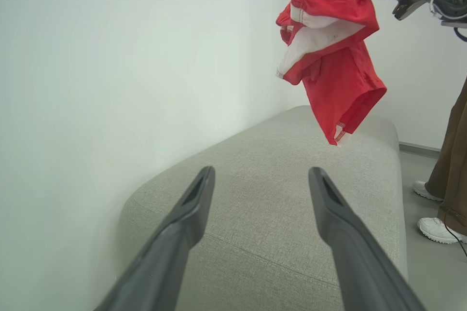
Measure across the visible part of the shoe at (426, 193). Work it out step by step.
True size ≈ 11.9 cm
Opposite edges: (415, 182), (433, 200)
Size in pixels = √((433 - 415)² + (200 - 182)²) = 25 px
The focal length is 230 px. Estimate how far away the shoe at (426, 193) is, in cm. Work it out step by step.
Depth = focal length × true size / size in pixels = 230 × 11.9 / 25 = 109.5 cm
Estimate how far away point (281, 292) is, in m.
0.340
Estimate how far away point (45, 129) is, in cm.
36.6
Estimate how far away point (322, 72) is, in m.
0.338
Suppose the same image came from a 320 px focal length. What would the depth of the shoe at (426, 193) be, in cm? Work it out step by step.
Depth = focal length × true size / size in pixels = 320 × 11.9 / 25 = 152.3 cm
